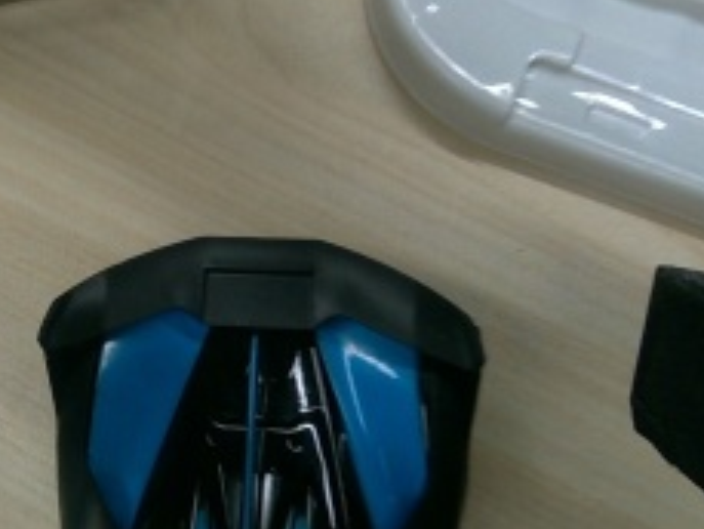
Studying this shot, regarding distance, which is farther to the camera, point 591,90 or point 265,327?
point 591,90

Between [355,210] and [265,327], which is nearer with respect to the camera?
[265,327]

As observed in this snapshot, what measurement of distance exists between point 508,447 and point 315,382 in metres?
0.056

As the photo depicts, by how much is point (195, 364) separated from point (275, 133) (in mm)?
62

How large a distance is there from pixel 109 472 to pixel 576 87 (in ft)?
0.357

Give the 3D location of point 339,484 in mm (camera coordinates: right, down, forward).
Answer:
(-2, 28, 86)

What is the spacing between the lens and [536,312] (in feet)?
0.456

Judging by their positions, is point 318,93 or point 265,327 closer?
point 265,327

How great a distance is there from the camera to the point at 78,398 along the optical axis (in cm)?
9.8

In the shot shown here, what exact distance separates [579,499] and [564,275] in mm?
42

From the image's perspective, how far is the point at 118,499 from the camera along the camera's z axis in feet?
0.309

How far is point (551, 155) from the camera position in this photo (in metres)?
0.138

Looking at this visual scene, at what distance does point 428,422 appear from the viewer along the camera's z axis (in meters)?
0.101

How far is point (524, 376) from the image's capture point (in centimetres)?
13.7

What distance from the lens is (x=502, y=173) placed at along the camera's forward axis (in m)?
0.143

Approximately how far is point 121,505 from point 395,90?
0.098 m

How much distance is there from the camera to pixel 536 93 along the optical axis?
134 mm

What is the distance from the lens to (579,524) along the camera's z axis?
133 mm

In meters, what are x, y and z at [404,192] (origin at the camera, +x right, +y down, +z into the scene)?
(0.010, -0.015, 0.142)

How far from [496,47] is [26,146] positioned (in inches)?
3.99

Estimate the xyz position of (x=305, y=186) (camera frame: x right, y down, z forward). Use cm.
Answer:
(-1.0, -1.7, 14.1)
